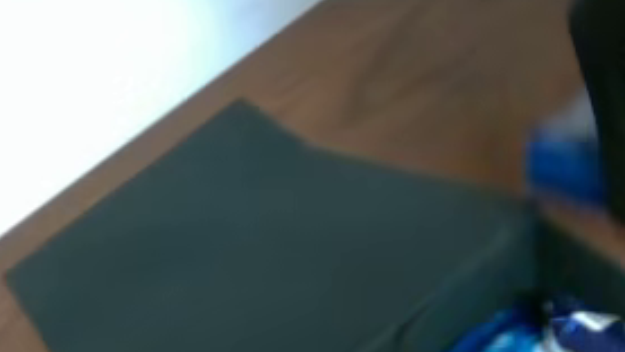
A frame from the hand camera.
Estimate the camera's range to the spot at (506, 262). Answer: 30.8 centimetres
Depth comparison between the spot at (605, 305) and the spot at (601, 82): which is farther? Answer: the spot at (605, 305)
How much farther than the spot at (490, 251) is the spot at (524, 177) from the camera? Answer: 12.3 centimetres
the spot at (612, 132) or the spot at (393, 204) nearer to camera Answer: the spot at (612, 132)
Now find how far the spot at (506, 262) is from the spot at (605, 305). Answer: 3.9 centimetres
